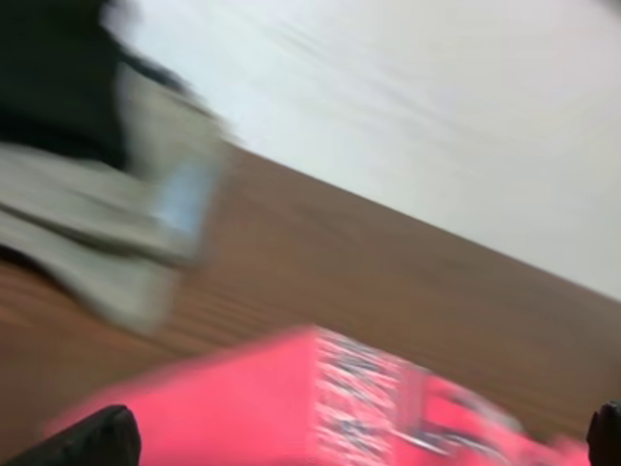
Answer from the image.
The alignment correction needed for the black garment at (15, 82) in the gripper's own frame is two hundred six millimetres left and forty-two millimetres up.
The remaining forward travel before the fingers are even with the black garment at (15, 82) is two hundred twenty-four millimetres.
